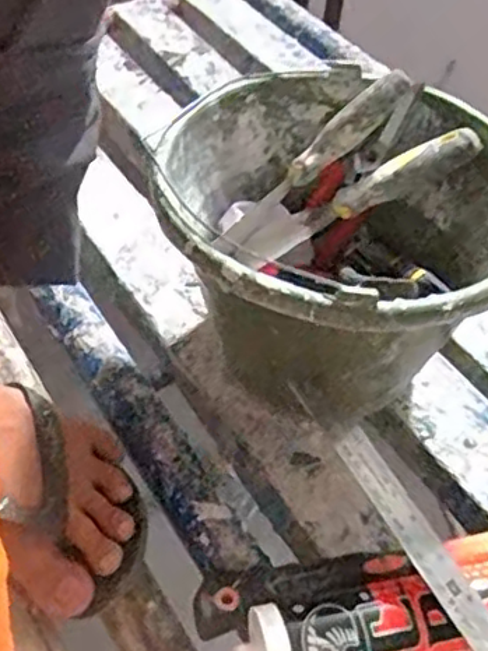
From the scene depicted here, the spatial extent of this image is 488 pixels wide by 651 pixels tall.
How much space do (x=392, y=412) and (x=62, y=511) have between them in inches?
10.09

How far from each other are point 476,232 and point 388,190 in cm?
7.4

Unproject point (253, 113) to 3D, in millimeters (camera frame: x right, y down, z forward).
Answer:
(7, -161, 589)

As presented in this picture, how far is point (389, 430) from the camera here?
0.608 metres

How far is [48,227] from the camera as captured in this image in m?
0.381

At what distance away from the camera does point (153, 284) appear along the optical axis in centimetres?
67.4

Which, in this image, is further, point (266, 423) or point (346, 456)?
point (266, 423)

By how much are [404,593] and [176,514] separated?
0.534 feet

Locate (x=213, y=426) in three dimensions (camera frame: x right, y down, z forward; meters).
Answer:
(-0.023, 0.076, 0.594)

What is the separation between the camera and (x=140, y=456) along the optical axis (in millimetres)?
559

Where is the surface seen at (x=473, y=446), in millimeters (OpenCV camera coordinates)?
(168, 88, 583)

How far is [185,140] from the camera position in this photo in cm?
53.9

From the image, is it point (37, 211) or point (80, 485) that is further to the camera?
point (80, 485)

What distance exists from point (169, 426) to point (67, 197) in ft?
0.768

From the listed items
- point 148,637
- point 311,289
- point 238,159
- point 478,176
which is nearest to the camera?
point 311,289

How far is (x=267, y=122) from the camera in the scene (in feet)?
1.966

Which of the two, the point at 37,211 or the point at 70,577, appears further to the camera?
the point at 70,577

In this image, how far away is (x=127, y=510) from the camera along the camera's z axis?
1.691 ft

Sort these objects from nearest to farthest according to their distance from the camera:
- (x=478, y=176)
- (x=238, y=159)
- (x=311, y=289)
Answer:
(x=311, y=289) < (x=478, y=176) < (x=238, y=159)

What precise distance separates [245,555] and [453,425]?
19.1cm

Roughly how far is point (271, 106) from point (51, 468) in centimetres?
31.4

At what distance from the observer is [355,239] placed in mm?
621

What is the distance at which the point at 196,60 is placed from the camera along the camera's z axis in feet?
3.069
